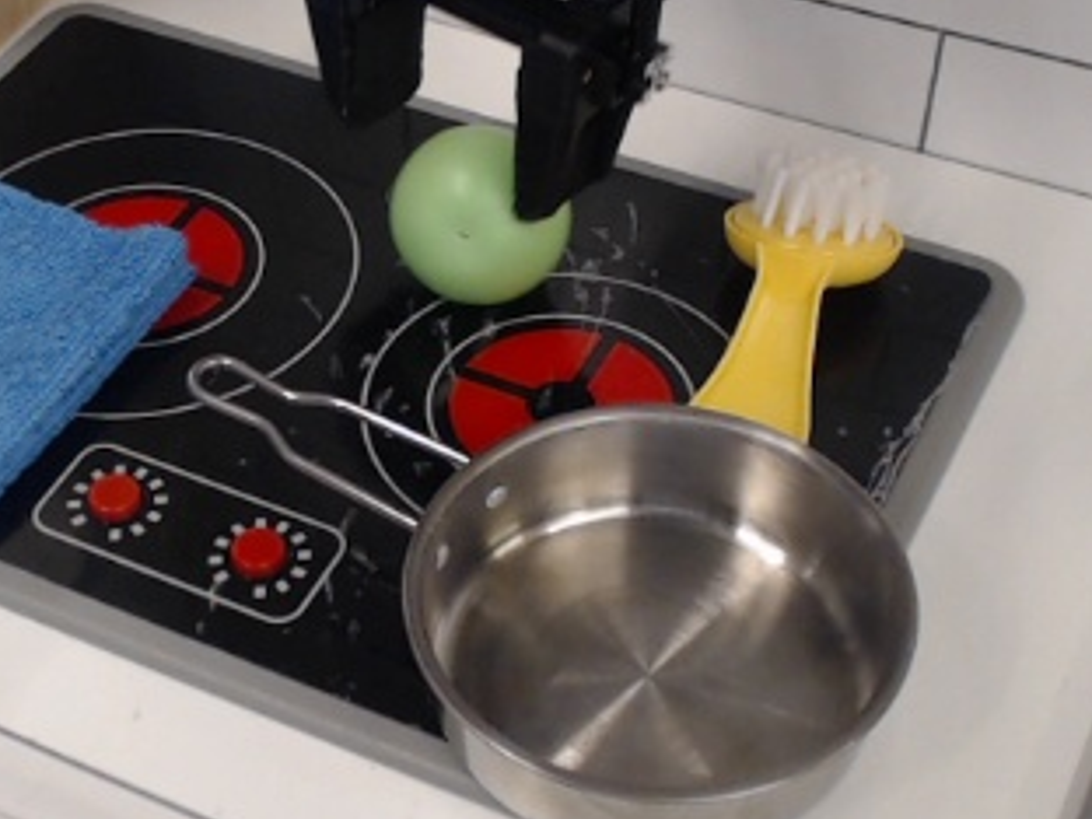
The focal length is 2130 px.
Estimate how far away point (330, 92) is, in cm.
50.4
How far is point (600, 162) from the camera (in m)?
0.485
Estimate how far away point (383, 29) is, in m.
0.499
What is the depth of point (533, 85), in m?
0.453
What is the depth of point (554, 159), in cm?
46.1
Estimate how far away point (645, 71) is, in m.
0.445
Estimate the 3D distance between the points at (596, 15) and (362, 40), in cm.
7.3
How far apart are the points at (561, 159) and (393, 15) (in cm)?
6.6
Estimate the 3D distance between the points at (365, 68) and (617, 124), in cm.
6.4
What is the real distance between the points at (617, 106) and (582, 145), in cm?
1.2
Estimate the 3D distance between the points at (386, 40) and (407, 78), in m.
0.016
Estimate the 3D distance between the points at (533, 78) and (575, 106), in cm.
1.1
